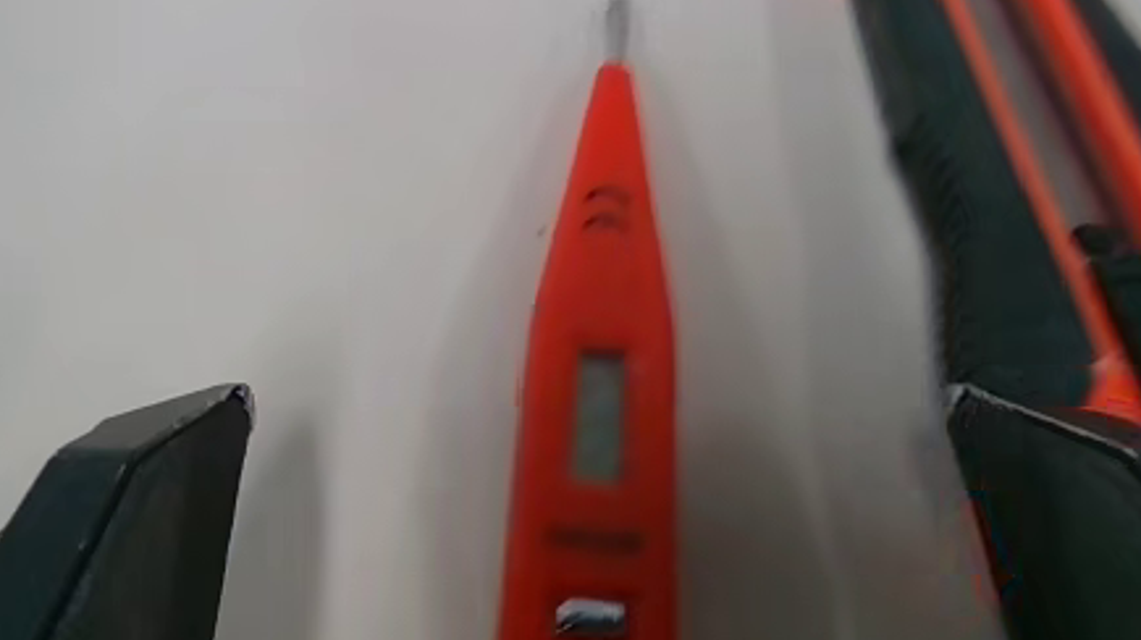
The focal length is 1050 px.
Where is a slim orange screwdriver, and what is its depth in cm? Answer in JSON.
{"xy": [586, 525], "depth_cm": 9.9}
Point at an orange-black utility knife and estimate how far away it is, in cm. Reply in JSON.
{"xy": [1074, 182], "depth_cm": 12.8}
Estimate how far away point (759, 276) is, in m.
0.122
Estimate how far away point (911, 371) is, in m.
0.117
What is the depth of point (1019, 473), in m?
0.088
